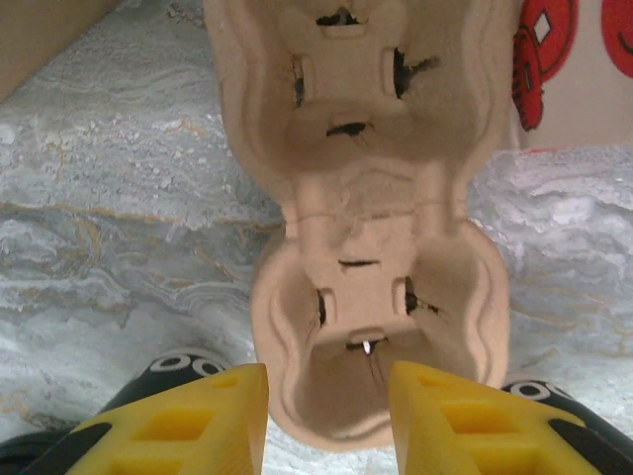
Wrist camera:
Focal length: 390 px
depth from camera for point <84, 165>
Use a full sentence.
Answer: The camera's distance to point <84, 165> comes out to 7.9 inches.
How much further from the camera does point <140, 99> appear to be than point <284, 251>? Use a full sentence.
Answer: The extra depth of point <140, 99> over point <284, 251> is 2.0 inches.
Is point <294, 385> out past 3 inches from the camera?
Answer: yes
